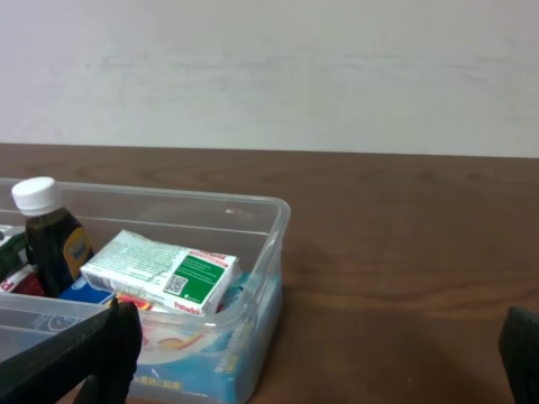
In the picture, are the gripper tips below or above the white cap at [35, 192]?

Below.

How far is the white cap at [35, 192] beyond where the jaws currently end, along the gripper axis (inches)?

Around 7 in.

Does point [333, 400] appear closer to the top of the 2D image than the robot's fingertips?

No.

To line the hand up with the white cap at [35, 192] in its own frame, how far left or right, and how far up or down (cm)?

22 cm left / 4 cm down.

